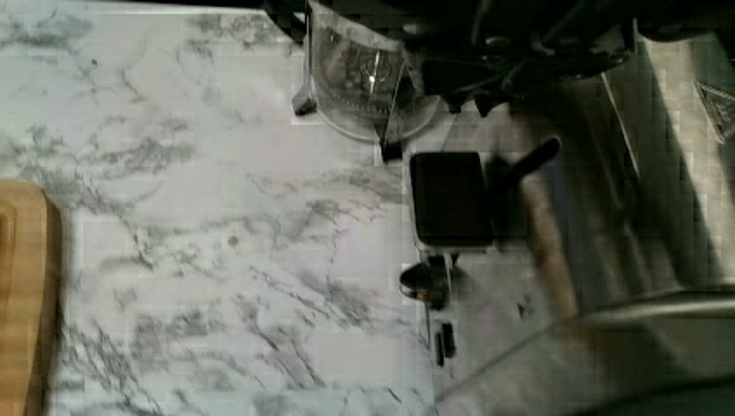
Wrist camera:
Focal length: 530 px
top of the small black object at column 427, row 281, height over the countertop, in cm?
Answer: 6.6
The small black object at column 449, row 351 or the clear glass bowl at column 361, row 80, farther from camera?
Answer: clear glass bowl
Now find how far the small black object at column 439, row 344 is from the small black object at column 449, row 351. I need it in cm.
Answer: 1.4
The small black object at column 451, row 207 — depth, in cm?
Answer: 18.7
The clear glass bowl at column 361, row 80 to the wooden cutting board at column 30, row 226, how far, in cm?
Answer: 19.9
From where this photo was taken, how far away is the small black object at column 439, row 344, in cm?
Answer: 25.2
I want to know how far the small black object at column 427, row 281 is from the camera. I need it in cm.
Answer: 25.6
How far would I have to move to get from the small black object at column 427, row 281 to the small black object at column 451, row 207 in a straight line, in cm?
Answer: 7.8
